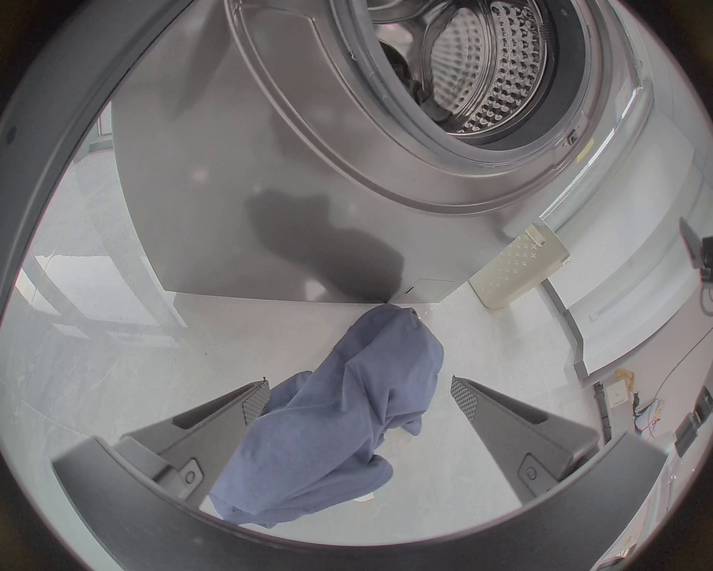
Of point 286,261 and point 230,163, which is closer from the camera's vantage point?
point 230,163

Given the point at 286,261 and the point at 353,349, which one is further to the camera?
the point at 353,349

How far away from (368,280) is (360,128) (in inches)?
8.93

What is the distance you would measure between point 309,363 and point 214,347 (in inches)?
5.92

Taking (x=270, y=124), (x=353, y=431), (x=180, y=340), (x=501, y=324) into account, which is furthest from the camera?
(x=501, y=324)

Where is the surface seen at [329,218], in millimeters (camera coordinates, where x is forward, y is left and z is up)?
(204, 29, 74)

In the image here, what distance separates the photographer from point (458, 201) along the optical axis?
224 mm

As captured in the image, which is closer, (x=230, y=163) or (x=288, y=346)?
(x=230, y=163)

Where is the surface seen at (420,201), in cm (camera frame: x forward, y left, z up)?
(21.3, -7.8, 10.0)

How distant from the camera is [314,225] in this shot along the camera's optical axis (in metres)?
0.21

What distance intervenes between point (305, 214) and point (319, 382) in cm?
21.6

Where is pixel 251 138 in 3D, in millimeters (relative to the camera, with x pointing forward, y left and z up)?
(118, 83, 117)

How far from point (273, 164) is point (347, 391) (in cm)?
26.4

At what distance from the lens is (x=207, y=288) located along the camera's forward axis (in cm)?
24.9

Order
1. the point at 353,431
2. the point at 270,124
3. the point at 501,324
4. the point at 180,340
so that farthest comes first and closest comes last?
the point at 501,324
the point at 180,340
the point at 353,431
the point at 270,124

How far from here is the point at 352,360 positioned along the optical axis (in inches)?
10.87

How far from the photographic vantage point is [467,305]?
2.017 feet

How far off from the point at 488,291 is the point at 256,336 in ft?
2.42

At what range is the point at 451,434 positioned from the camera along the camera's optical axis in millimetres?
311

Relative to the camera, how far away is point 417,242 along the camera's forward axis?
27.1cm

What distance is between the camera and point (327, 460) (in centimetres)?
15.6

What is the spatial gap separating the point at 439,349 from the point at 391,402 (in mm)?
143

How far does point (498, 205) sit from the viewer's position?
237mm
